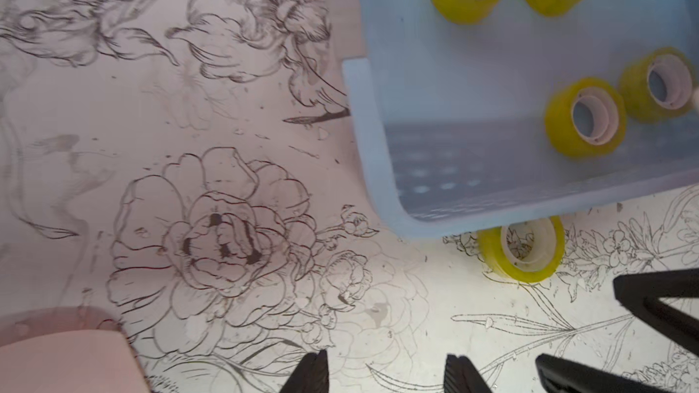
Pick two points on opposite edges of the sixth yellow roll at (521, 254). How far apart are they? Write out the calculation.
Physical size ≈ 4.9 cm
Endpoints: (484, 261), (564, 246)
Size in the image = √((564 − 484)² + (261 − 246)²) = 81 px
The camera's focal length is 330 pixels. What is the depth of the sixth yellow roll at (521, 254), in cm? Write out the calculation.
Depth = focal length × physical size / size in the image = 330 × 4.9 / 81 = 20.0 cm
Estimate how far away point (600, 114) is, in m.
0.219
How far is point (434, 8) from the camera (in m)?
0.218
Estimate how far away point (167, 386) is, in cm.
17.0
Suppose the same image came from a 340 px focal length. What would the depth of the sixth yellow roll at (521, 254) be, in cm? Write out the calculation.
Depth = focal length × physical size / size in the image = 340 × 4.9 / 81 = 20.6 cm
